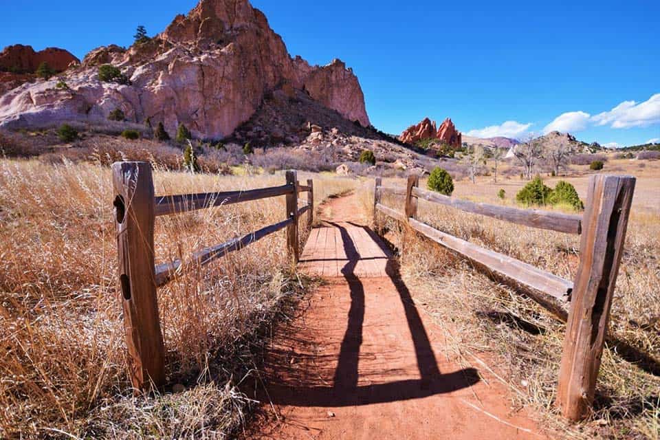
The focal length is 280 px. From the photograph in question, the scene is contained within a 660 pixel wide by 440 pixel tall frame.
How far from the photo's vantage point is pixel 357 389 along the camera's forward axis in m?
1.95

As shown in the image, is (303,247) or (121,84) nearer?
(303,247)

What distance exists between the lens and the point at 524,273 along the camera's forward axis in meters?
1.97

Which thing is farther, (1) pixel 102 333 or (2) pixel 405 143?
(2) pixel 405 143

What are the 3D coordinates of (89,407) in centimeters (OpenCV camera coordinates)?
(-126, 98, 148)

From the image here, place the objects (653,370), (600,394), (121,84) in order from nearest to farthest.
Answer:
(600,394)
(653,370)
(121,84)

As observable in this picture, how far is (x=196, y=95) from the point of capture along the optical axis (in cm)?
5078

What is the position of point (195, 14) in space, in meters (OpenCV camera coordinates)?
(-29.45, -44.97, 61.69)

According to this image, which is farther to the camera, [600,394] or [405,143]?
[405,143]

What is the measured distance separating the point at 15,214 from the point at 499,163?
202ft

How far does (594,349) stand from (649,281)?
7.53ft

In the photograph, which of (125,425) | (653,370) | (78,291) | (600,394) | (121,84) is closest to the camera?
(125,425)

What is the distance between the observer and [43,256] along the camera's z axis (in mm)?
2611

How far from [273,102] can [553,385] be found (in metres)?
66.3

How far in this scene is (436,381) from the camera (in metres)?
2.04

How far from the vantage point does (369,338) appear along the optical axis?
2566mm

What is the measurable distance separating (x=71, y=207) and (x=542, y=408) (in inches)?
263

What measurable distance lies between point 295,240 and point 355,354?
2079mm

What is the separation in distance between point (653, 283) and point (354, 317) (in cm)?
327

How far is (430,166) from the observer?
140ft

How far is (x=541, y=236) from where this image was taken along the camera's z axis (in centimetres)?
511

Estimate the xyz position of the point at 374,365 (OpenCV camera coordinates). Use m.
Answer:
(0.35, 1.13, 2.20)

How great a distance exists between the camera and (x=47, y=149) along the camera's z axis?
1603cm
